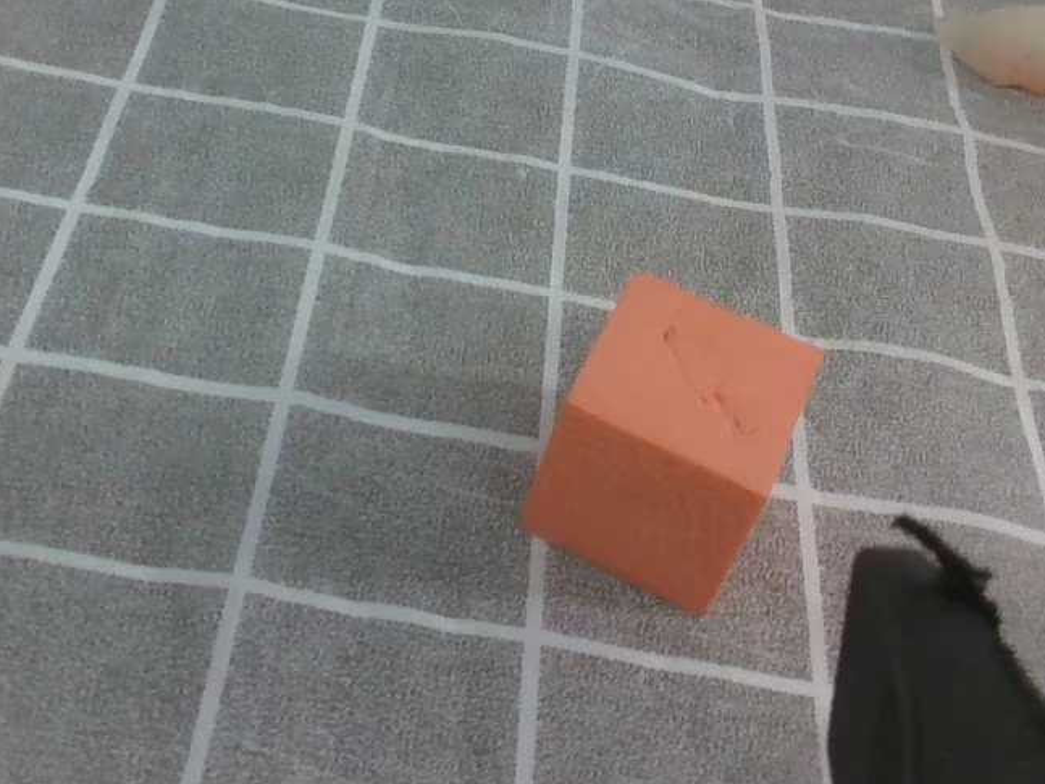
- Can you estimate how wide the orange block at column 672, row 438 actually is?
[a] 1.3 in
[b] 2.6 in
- a
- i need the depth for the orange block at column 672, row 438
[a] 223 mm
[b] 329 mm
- a
